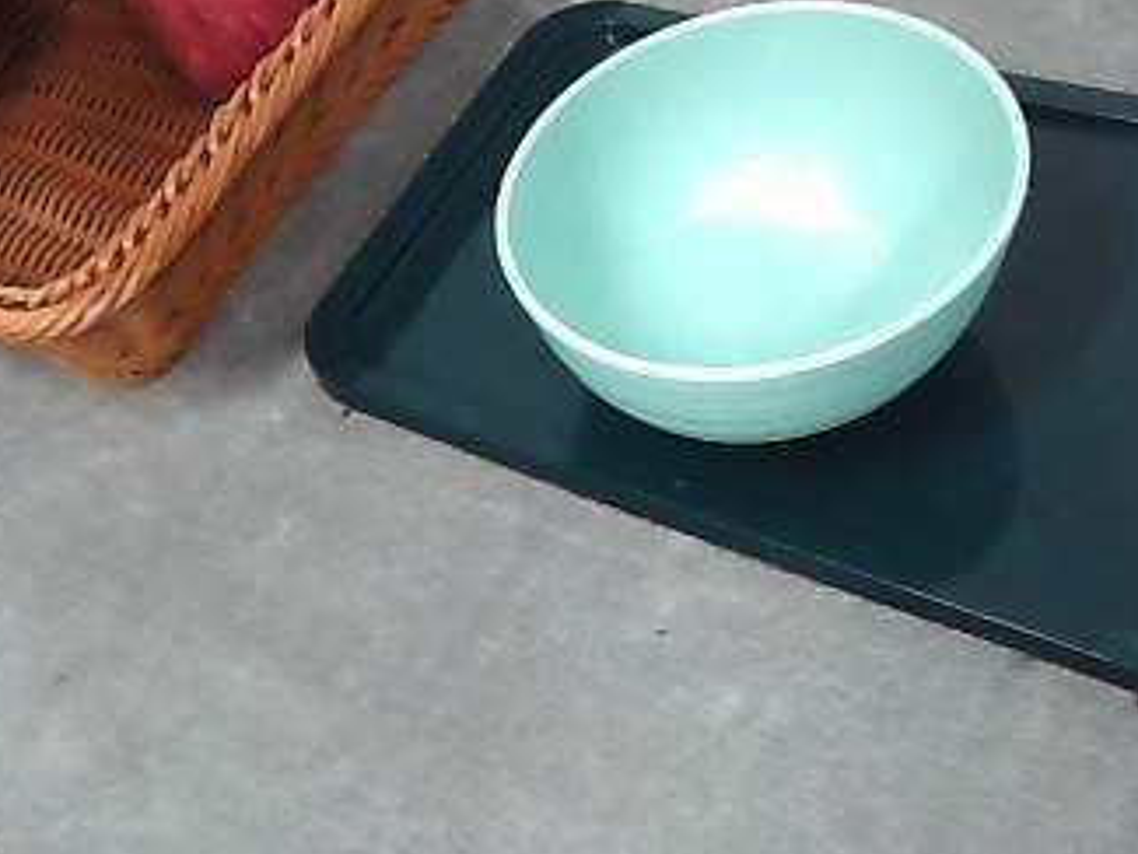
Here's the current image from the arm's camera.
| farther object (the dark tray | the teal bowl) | the teal bowl |
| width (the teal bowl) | 12.0 cm |
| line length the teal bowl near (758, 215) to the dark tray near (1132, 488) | 12.0 cm |
